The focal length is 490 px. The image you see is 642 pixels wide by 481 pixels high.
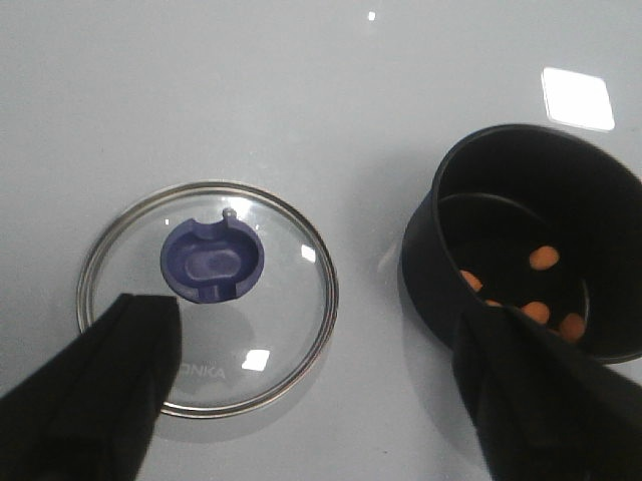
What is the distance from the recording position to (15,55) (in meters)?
0.417

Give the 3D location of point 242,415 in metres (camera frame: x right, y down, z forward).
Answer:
(-0.050, 0.124, 0.312)

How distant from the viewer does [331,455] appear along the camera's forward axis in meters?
0.309

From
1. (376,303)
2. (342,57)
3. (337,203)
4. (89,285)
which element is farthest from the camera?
(342,57)

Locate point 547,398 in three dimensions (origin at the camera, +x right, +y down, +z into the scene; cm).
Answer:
(3.7, 2.9, 8.1)

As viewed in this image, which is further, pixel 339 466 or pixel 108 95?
pixel 108 95

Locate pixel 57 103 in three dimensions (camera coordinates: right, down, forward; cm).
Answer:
(-21.3, -9.3, 40.1)

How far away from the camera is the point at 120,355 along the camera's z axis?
0.085 meters

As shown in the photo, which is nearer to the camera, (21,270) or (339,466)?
(339,466)

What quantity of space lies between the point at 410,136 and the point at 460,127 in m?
0.052

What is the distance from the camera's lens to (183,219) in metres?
0.369

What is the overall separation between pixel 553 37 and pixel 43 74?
20.22 inches

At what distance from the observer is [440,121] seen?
460mm

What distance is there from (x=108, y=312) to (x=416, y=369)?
0.932ft

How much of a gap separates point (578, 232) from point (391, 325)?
16.5 cm

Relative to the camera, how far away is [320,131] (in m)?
0.432

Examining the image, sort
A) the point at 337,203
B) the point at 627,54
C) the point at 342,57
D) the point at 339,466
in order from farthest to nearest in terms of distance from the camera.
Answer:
the point at 627,54
the point at 342,57
the point at 337,203
the point at 339,466

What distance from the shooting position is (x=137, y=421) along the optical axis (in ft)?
0.258

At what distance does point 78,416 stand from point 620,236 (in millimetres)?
375

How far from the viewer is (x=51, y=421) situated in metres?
0.070

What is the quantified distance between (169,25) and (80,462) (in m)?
0.464

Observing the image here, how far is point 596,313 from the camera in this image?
365 mm

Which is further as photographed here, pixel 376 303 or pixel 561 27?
pixel 561 27
